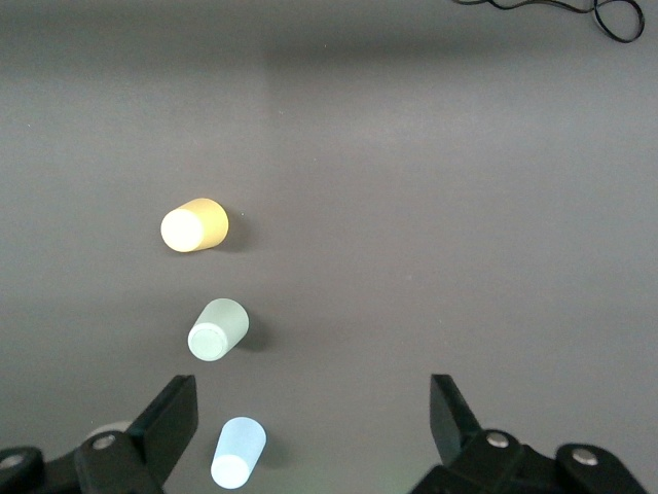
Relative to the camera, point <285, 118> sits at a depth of 57.4 centimetres.
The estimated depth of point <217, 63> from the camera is 56.2 centimetres.
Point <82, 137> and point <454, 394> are 64.8 centimetres apart.
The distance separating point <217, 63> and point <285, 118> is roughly 12.2 centimetres.
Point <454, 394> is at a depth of 13.1 centimetres.
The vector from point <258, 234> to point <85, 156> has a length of 28.2 centimetres.
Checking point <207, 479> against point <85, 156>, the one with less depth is point <85, 156>.
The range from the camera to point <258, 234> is 60.6 centimetres.
